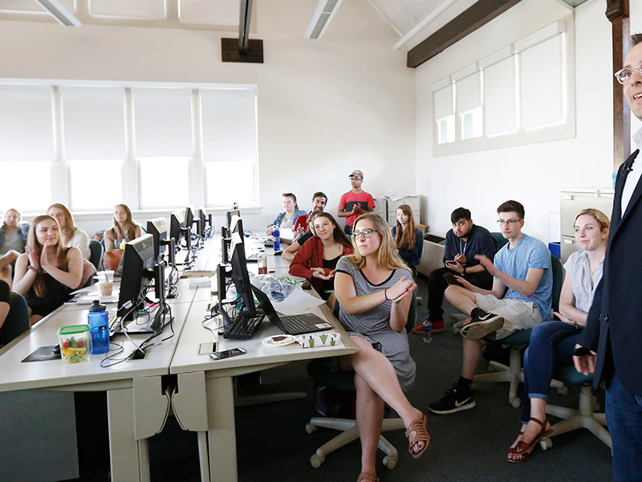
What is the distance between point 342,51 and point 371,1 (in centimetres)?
100

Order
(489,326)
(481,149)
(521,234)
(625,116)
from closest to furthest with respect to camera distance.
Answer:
(489,326) → (521,234) → (625,116) → (481,149)

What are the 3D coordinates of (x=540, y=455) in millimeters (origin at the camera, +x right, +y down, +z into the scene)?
(1127, 1097, 2529)

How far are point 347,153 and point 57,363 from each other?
7247 mm

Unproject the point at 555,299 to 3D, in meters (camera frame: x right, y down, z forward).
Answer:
(1.53, 0.38, 3.22)

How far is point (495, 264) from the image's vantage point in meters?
3.59

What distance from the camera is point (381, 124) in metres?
8.82

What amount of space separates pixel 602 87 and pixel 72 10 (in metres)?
7.44

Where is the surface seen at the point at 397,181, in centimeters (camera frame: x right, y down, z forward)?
(140, -109, 897)

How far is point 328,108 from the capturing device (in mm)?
8586

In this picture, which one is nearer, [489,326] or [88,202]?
[489,326]

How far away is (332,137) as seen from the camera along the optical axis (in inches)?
341

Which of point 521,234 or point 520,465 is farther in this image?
point 521,234

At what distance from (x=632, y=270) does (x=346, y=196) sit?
7.16 m

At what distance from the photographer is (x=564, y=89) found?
5148mm

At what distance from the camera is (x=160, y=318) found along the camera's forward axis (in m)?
2.47

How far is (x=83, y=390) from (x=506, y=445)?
2110 mm

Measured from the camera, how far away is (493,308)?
10.5 ft

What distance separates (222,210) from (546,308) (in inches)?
251

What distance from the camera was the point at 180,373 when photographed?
6.24 ft

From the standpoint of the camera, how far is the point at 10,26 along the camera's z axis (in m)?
7.40

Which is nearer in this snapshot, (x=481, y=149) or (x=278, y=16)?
(x=481, y=149)

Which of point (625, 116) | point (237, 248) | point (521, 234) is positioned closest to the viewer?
point (237, 248)
